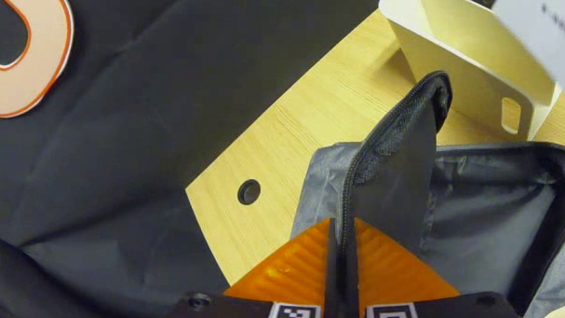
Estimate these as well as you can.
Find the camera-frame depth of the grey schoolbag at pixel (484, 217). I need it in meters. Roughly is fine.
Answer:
0.32 meters, roughly.
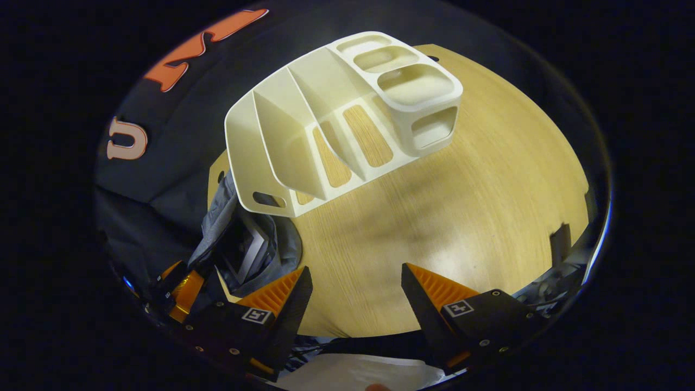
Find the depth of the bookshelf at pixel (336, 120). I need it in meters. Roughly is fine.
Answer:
0.35 meters, roughly.
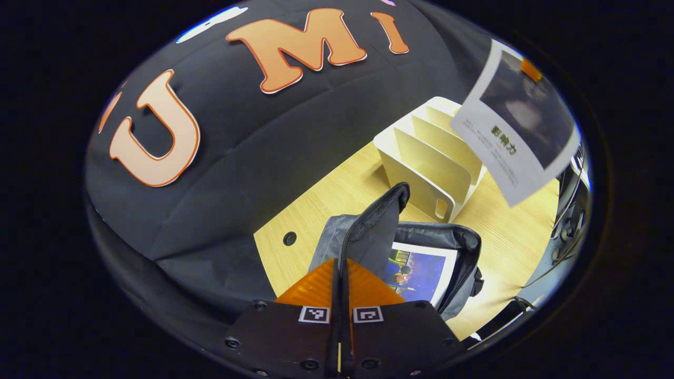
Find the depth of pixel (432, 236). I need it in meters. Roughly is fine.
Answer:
0.32 meters, roughly.
